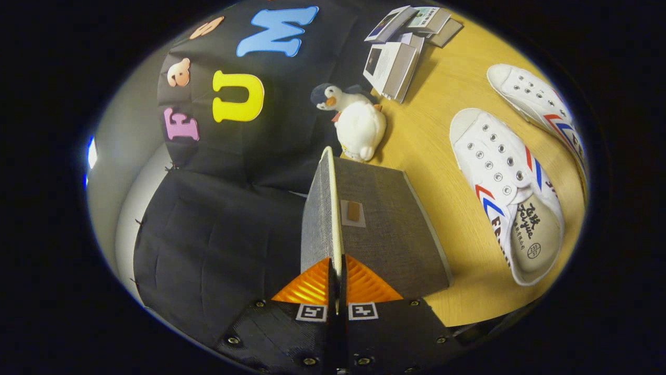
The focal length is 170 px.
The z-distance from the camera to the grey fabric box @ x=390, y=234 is 199 mm.
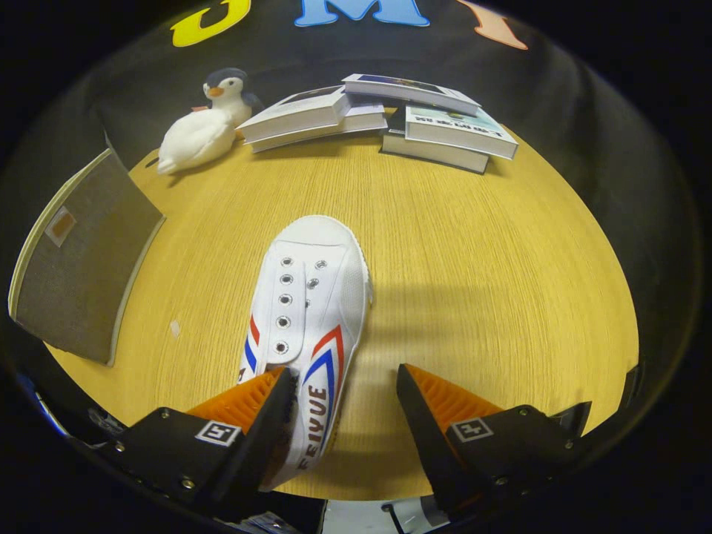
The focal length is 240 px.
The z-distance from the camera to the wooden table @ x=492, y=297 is 211 mm.
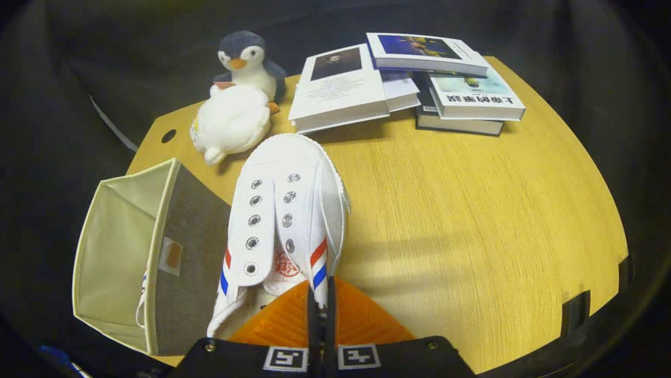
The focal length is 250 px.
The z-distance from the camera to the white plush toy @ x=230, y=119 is 421 mm.
